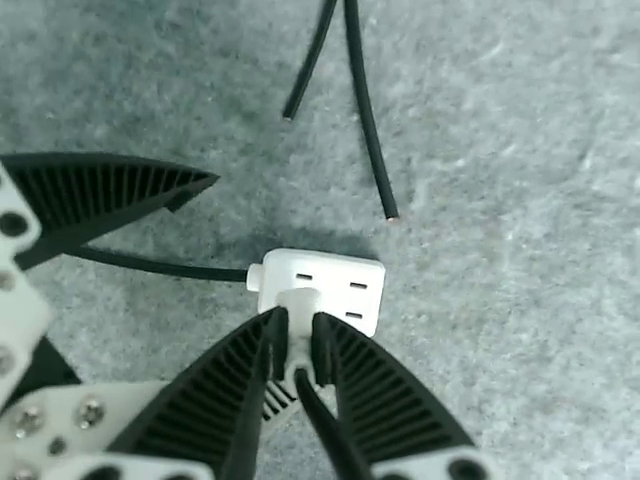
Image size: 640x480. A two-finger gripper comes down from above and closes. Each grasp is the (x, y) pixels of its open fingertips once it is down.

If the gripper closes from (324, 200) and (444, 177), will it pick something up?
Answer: Yes

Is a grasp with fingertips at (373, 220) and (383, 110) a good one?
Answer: No

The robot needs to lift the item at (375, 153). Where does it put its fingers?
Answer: [[342, 163], [409, 146]]

